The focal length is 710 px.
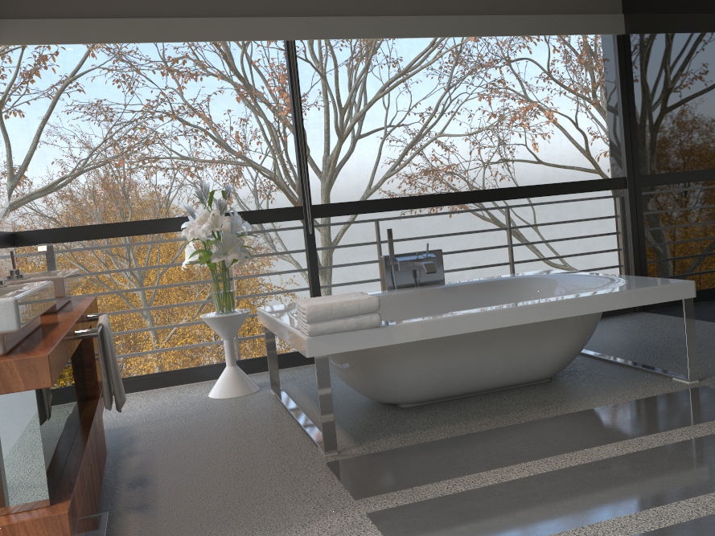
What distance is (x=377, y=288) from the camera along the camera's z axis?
21.2ft

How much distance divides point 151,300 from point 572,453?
120 feet

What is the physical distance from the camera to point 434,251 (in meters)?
4.53

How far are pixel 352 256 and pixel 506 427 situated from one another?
3.49 meters

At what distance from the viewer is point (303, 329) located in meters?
3.02

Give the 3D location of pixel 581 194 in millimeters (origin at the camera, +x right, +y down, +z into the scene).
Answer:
(2322, -765, 7317)

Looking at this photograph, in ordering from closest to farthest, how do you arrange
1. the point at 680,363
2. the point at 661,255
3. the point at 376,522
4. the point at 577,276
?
the point at 376,522, the point at 680,363, the point at 577,276, the point at 661,255

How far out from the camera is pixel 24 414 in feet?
6.03

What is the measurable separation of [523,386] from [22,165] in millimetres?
14563

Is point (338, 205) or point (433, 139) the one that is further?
point (433, 139)

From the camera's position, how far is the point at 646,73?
5.28 meters

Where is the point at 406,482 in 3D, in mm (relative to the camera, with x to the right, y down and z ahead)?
(178, 777, 2587)

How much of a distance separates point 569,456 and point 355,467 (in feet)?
2.68

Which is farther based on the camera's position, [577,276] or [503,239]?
[503,239]

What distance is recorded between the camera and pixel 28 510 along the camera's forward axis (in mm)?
1853

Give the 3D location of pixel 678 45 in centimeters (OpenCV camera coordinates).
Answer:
(225, -156, 493)

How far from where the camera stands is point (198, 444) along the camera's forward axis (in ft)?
10.9

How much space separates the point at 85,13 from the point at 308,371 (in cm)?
262

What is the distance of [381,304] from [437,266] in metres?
0.56

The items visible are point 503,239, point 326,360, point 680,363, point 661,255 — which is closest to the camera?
point 326,360

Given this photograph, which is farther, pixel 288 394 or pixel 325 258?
pixel 325 258

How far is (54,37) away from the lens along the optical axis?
431 centimetres

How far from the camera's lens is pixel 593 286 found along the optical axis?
3.97 m
